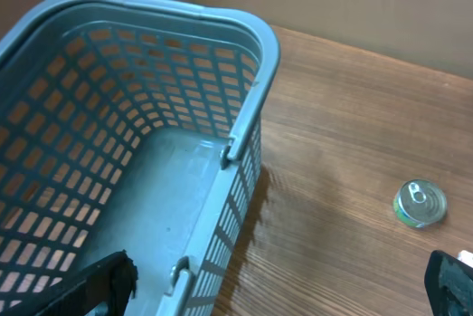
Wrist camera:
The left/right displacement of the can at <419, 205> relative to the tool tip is 225 millimeters to the right.
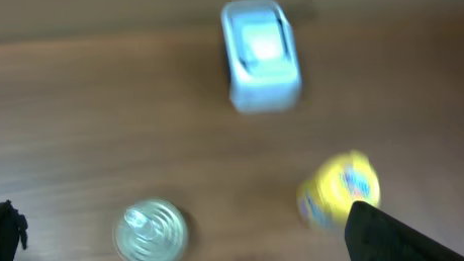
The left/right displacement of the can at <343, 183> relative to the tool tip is 165 millimeters to the right.
